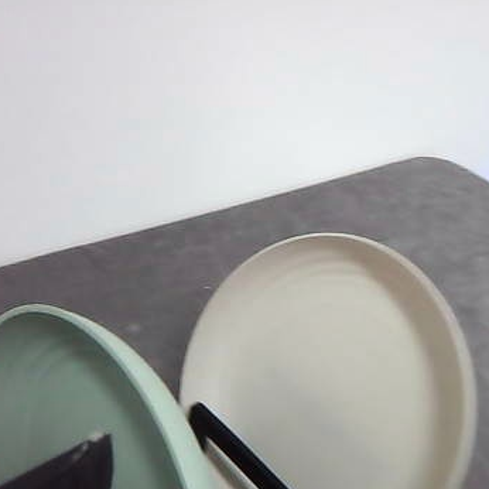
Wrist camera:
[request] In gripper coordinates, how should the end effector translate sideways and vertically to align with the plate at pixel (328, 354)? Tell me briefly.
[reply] It's 0.1 inches to the left and 3.7 inches down.
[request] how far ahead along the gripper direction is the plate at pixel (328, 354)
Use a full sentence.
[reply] Along the gripper's pointing direction, the plate at pixel (328, 354) lies ahead of the fingertips by 10.7 inches.
